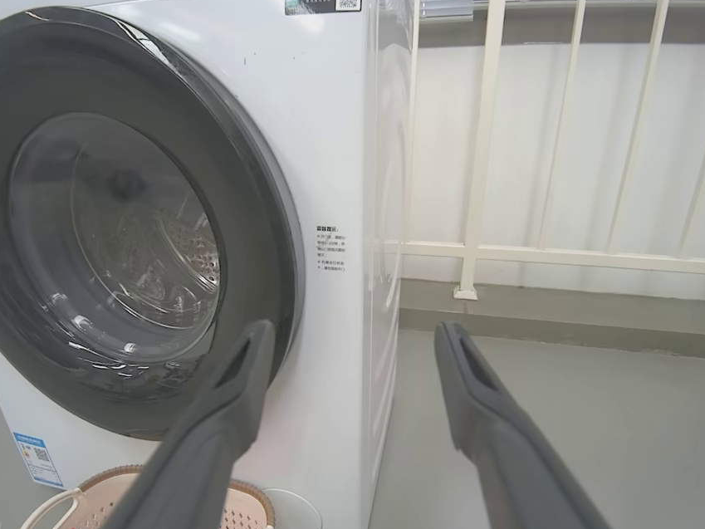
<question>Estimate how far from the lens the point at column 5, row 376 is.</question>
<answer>about 58.4 centimeters</answer>
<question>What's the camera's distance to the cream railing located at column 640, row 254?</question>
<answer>about 114.6 centimeters</answer>
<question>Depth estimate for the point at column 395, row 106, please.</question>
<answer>about 50.9 centimeters</answer>
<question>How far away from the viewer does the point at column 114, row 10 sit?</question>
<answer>about 37.7 centimeters</answer>
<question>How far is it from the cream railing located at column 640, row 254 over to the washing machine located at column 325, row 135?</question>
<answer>about 114.2 centimeters</answer>
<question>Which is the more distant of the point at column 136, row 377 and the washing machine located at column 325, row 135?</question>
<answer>the point at column 136, row 377</answer>
